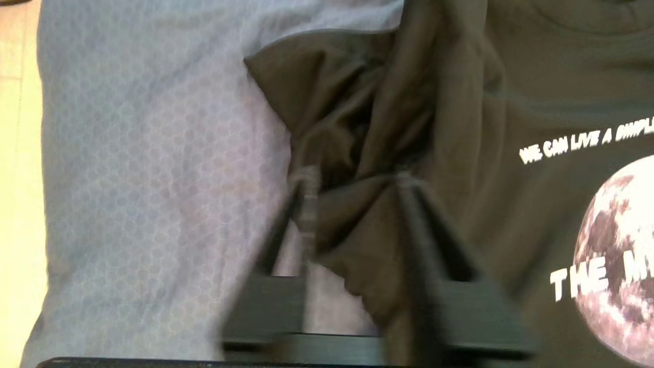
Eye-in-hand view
What depth would a depth sensor at the camera report for the blue-grey sheet located at 153,178? A rough figure will do. Tell me briefly.

0.18 meters.

In the actual world, the spot at 371,317 is how far from the blue-grey sheet located at 153,178? A rough figure will do. Tell me briefly.

~0.14 meters

Depth check: which is nearer the camera, the spot at 541,303 or the spot at 339,133? Answer in a sentence.

The spot at 339,133 sits closer.

